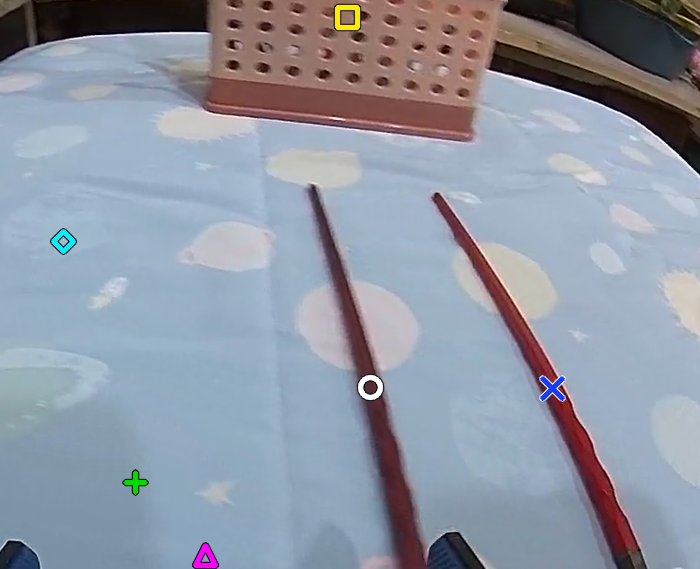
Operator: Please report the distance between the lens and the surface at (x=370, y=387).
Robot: The surface at (x=370, y=387) sits 188 mm from the camera.
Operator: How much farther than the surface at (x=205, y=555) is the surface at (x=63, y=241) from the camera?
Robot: Relative to the surface at (x=205, y=555), the surface at (x=63, y=241) is further back by 90 mm.
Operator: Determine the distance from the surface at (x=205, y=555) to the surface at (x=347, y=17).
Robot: The estimated distance from the surface at (x=347, y=17) to the surface at (x=205, y=555) is 305 mm.
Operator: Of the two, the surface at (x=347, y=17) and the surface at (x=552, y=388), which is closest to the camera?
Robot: The nearer to the camera, of the surface at (x=347, y=17) and the surface at (x=552, y=388), is the surface at (x=552, y=388).
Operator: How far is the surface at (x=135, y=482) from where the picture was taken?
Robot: The surface at (x=135, y=482) sits 146 mm from the camera.
